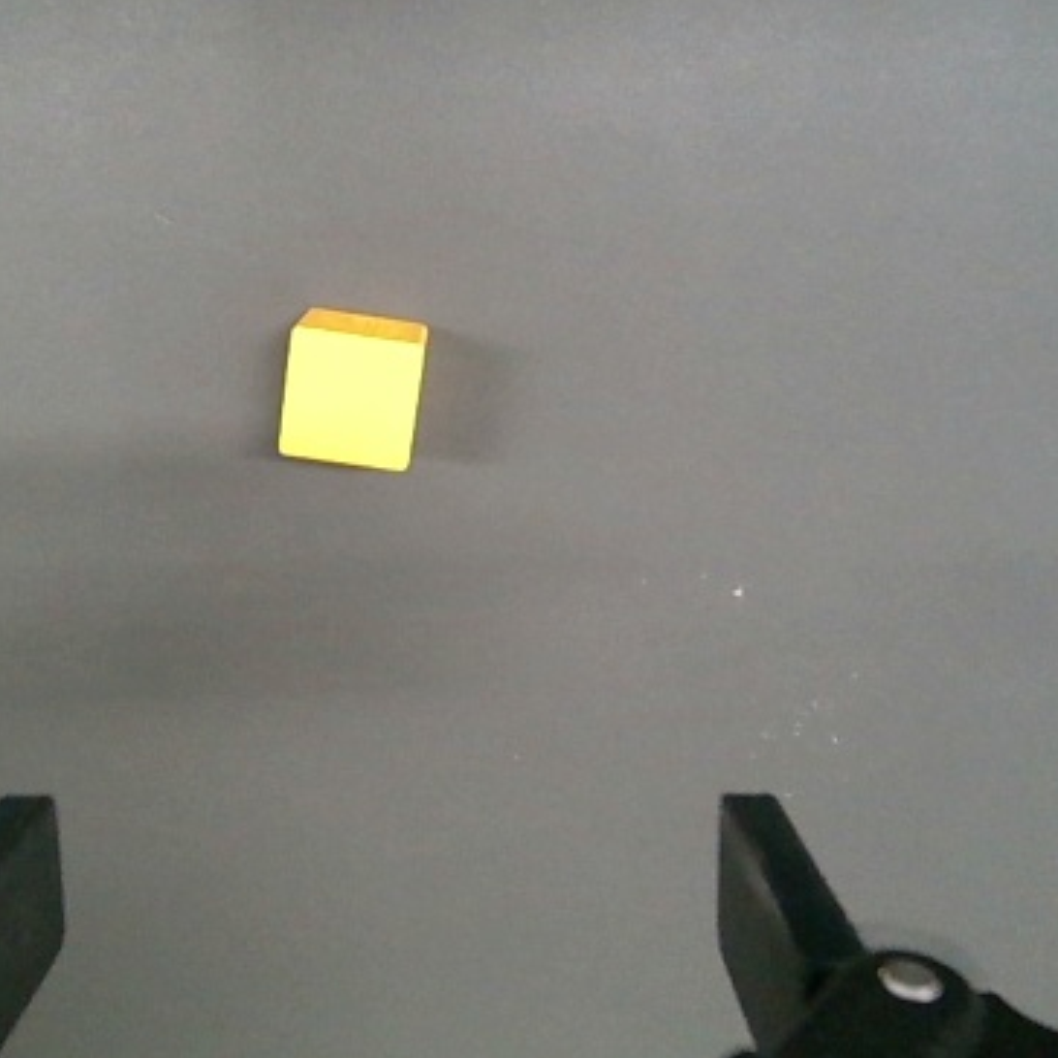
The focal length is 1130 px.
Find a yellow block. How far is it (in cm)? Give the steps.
Pixel: (353, 373)
Opposite edges: (285, 380), (417, 398)
Apparent span = sqrt((417 - 285)**2 + (398 - 380)**2) = 133 px
True span ~ 5.0 cm
Distance = focal length * true span / apparent span = 1130 * 5.0 / 133 = 42.5 cm
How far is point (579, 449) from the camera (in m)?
0.48
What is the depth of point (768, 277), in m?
0.46
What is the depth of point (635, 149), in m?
0.45
